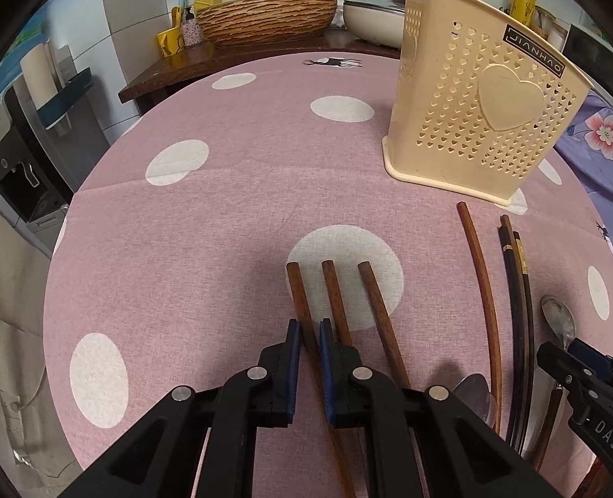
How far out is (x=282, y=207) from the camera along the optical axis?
16.9 cm

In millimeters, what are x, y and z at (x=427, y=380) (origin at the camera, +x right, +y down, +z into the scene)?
(66, 71, 110)

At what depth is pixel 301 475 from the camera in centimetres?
8.6

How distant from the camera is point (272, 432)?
0.324 ft

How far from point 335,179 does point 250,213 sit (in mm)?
69

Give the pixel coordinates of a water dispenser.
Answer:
(17, 161)

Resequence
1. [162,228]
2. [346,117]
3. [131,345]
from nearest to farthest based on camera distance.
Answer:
[131,345] < [162,228] < [346,117]

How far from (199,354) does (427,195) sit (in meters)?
0.19

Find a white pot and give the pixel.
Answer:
(372, 20)

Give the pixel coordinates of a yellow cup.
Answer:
(170, 40)

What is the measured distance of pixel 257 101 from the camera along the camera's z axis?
0.847 feet

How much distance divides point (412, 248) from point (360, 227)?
38mm

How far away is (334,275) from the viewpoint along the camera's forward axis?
0.14m

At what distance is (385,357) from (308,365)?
0.04 meters

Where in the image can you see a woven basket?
(267, 15)

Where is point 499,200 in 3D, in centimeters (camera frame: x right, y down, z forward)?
(17.6, -4.8, 17.3)

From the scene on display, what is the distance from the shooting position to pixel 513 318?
0.12 meters

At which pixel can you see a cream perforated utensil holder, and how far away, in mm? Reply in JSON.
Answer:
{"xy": [480, 108], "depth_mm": 110}

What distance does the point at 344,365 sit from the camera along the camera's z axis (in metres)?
0.08

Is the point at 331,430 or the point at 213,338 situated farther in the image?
the point at 213,338

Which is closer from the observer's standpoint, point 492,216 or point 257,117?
point 492,216

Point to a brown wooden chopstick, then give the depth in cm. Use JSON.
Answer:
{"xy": [297, 289], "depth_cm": 13.7}

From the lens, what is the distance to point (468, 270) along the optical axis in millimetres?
143
